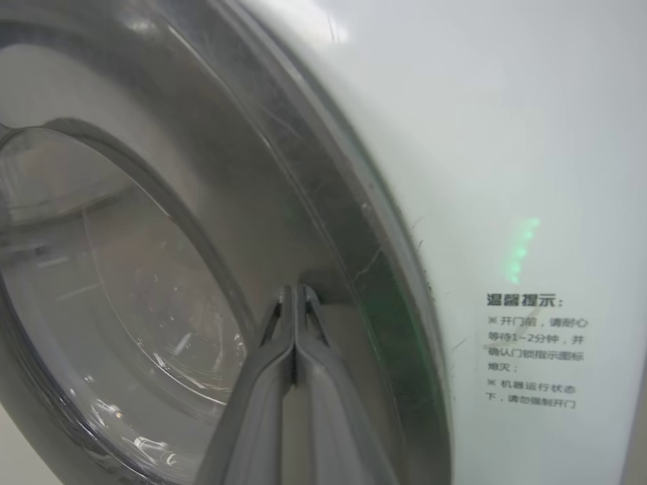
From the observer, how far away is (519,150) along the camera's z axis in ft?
0.338

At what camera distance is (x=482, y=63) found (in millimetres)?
99

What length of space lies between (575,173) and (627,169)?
0.059 ft

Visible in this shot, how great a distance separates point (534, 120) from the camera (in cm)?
10.1

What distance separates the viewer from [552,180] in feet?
0.346

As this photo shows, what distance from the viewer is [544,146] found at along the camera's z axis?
0.103 meters

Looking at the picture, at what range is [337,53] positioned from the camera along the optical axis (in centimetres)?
14.0

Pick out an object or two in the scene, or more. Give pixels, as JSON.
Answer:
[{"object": "washing machine door", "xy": [109, 282]}]

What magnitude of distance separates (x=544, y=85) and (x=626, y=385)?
4.49 inches

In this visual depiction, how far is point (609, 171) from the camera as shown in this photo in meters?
0.108

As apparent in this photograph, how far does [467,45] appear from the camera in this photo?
0.325ft

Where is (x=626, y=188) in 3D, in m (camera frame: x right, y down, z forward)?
(0.092, -0.016, 0.110)

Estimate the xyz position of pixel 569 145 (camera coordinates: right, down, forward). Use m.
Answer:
(0.070, -0.028, 0.104)

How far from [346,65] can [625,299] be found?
13.1cm
